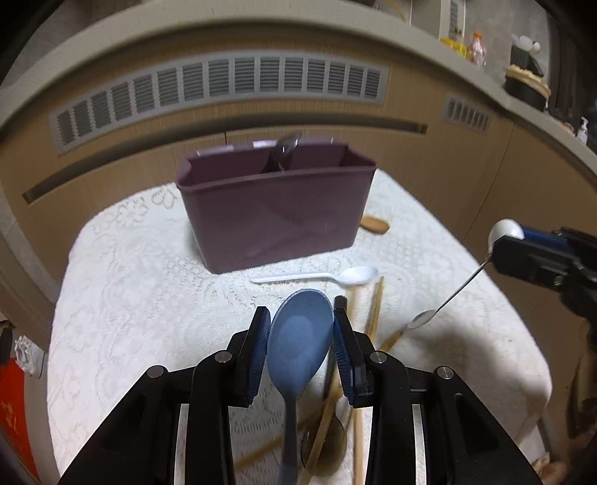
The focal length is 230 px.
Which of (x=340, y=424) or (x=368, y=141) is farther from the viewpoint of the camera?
(x=368, y=141)

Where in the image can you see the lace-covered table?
[149,298]

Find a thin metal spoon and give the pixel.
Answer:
[448,298]

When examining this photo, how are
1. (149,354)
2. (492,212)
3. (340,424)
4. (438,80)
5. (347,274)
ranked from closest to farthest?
(340,424) → (149,354) → (347,274) → (438,80) → (492,212)

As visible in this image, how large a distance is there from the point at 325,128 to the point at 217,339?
1.197 ft

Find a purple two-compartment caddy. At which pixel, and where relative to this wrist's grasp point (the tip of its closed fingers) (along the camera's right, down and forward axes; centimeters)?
[277, 215], offset (-2.0, -6.8, 7.5)

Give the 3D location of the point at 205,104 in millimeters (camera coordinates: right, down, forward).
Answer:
(-138, -216, 263)

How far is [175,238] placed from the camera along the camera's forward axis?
0.267 meters

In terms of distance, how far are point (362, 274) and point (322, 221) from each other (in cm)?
7.4

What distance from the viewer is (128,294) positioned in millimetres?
200

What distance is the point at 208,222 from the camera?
0.610 feet

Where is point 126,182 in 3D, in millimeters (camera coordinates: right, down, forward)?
(-288, -116, 290)

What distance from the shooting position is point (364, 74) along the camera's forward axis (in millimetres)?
301

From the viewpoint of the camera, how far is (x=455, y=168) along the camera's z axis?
54.5cm

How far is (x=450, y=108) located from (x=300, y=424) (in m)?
0.663

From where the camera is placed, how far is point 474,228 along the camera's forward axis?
729 mm

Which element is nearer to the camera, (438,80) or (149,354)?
(149,354)

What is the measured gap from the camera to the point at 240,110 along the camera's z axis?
0.291 meters

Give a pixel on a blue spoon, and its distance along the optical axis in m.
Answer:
(299,336), 0.104 m

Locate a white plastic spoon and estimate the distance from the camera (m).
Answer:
[321, 276], 0.240 m

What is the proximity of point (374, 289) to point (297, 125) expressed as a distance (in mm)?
292

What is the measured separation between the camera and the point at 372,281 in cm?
24.0
